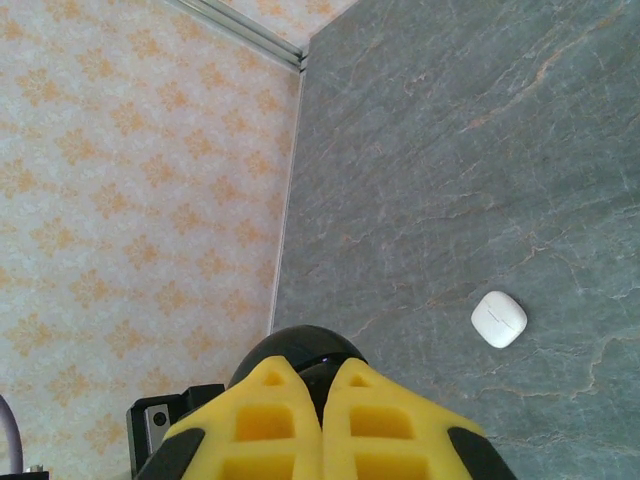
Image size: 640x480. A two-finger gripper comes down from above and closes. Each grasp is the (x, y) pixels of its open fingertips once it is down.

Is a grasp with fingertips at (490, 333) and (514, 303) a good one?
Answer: No

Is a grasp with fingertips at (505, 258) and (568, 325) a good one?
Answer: No

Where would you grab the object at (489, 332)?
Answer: [[479, 342], [526, 293]]

